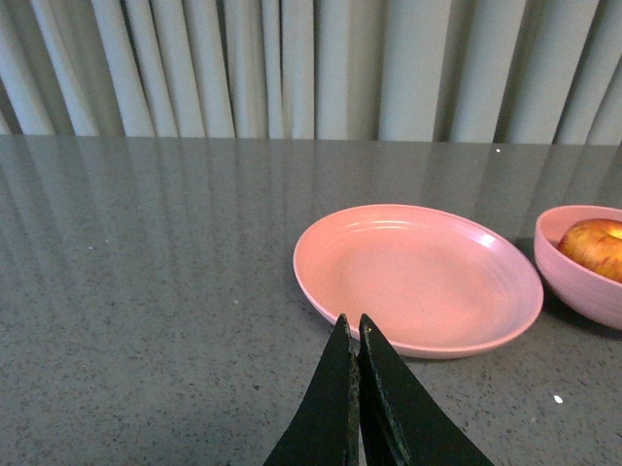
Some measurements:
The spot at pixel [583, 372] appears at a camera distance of 261 millimetres.
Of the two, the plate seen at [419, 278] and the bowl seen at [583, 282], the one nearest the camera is the bowl.
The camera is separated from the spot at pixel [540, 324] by 299 millimetres.
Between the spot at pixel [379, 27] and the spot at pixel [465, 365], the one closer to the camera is the spot at pixel [465, 365].
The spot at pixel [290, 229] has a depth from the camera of 416 millimetres.
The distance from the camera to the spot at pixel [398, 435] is 63 millimetres.
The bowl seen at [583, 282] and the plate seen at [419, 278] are 118 millimetres apart.
